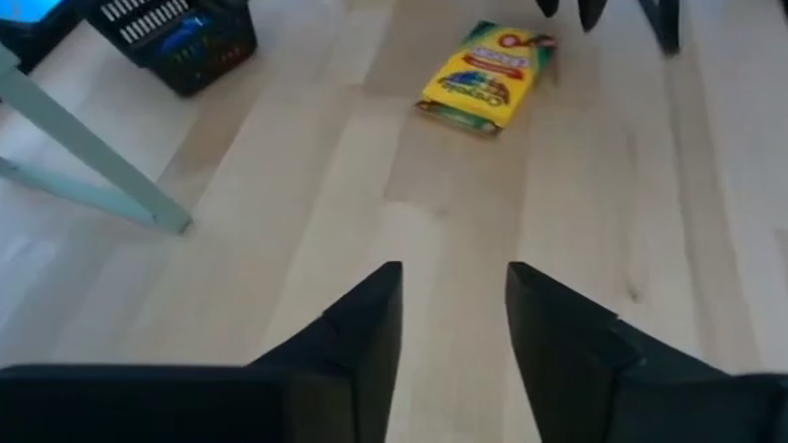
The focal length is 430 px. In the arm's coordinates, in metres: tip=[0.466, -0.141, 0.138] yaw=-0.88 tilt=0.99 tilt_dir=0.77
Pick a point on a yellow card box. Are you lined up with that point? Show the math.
Yellow card box: pixel (472, 94)
Going straight down, the gripper lands at: (467, 405)
Offset right in the image ≈ 0.020 m
Offset up in the image ≈ 0.211 m
Image right, in the arm's axes = (cos(yaw), sin(yaw)) = (cos(-0.88), sin(-0.88)) = (0.637, -0.771)
Image up, in the arm's axes = (-sin(yaw), cos(yaw)) = (0.771, 0.637)
Move = offset right × image right + offset up × image up = 0.020 × (0.637, -0.771) + 0.211 × (0.771, 0.637) = (0.175, 0.119) m
Target = tip + move = (0.466, -0.141) + (0.175, 0.119) = (0.641, -0.022) m
Distance to move = √(0.175² + 0.119²) = 0.212 m
Lined up (within 0.02 m)? 0.212 ≥ 0.02, so no
